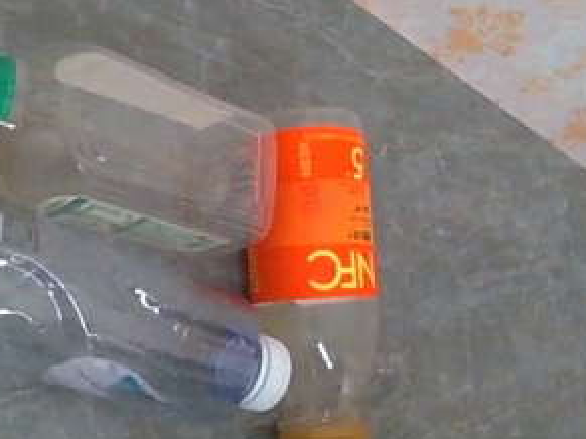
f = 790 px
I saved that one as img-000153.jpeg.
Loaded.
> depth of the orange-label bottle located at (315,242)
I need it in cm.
34.3 cm
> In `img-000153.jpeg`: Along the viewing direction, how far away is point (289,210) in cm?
34.7 cm
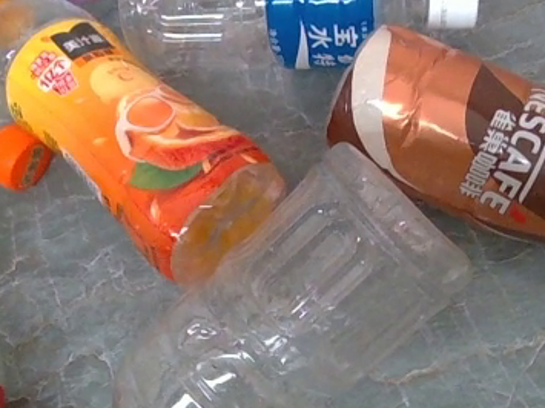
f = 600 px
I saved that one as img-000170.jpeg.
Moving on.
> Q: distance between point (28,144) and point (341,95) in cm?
15.9 cm
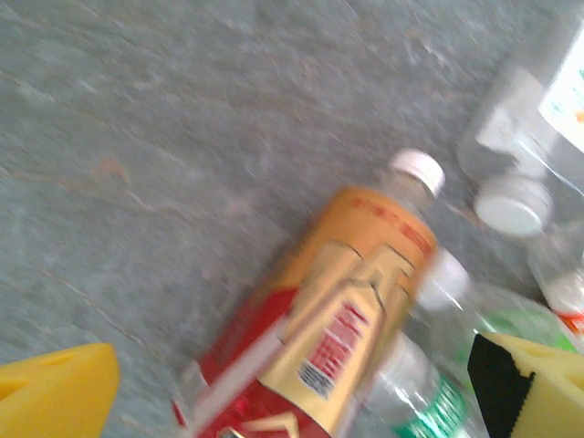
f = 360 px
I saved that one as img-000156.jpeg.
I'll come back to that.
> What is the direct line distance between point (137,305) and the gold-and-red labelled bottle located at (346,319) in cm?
11.2 cm
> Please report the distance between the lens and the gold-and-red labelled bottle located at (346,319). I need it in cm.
14.9 cm
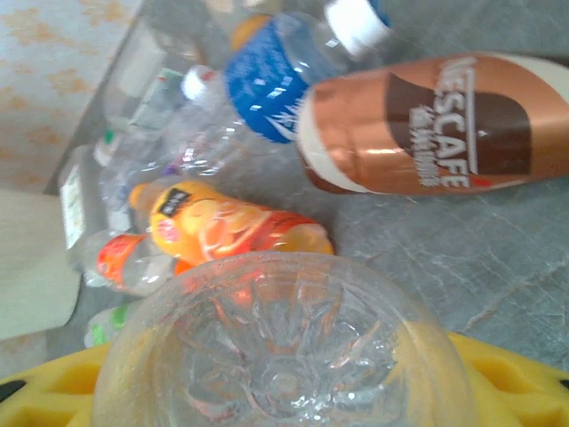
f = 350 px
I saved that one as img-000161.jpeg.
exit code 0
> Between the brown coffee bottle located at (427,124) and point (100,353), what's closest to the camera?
Point (100,353)
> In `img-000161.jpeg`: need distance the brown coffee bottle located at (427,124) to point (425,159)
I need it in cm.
1.3 cm
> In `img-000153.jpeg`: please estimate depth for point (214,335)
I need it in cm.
29.8 cm
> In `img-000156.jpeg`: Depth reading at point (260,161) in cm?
22.2 cm
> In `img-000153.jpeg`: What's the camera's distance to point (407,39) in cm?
52.8 cm
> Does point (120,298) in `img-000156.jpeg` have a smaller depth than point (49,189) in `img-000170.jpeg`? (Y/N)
Y
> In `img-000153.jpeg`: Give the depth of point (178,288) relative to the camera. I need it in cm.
29.6 cm
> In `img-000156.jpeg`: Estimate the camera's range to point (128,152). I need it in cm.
20.4 cm
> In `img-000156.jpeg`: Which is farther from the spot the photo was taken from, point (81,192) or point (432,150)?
Point (432,150)
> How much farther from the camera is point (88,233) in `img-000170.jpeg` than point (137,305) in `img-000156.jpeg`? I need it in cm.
10.2 cm
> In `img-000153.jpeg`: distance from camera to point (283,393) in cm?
32.9 cm
